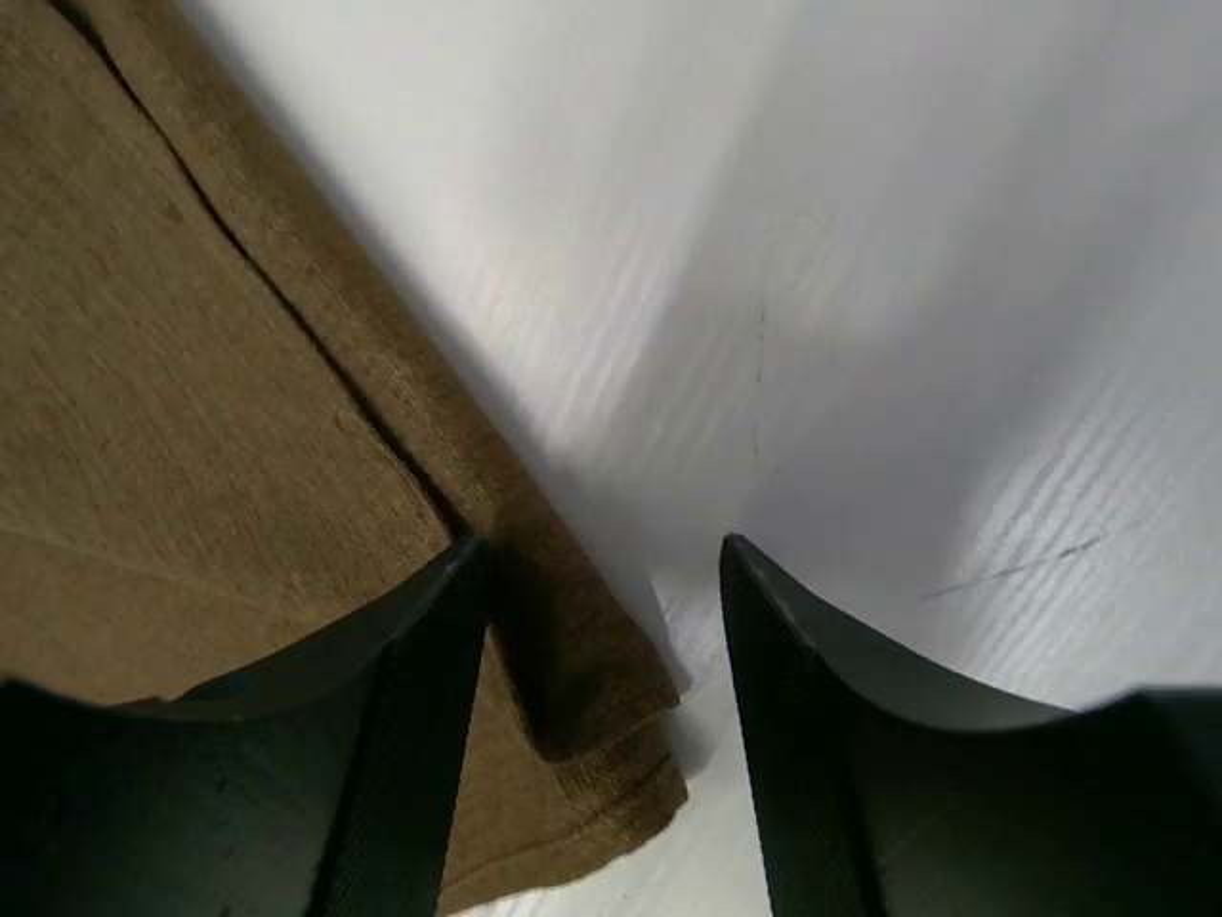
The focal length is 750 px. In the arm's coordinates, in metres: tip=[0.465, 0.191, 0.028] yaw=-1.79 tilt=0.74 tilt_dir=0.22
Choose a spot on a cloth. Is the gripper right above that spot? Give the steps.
Cloth: at (239, 438)
Spot straight below the gripper: (617, 533)
Error right in the image ≈ -0.091 m
Error up in the image ≈ 0.016 m
Image right, in the arm's axes = (cos(yaw), sin(yaw)) = (cos(-1.79), sin(-1.79)) = (-0.217, -0.976)
Image up, in the arm's axes = (-sin(yaw), cos(yaw)) = (0.976, -0.217)
Move = error right · image right + error up · image up = -0.091 · (-0.217, -0.976) + 0.016 · (0.976, -0.217) = (0.035, 0.085) m
Goal = tip + move = (0.465, 0.191) + (0.035, 0.085) = (0.500, 0.276) m
Length of the move = √(0.035² + 0.085²) = 0.092 m
Lined up (within 0.02 m)? 0.092 ≥ 0.02, so no
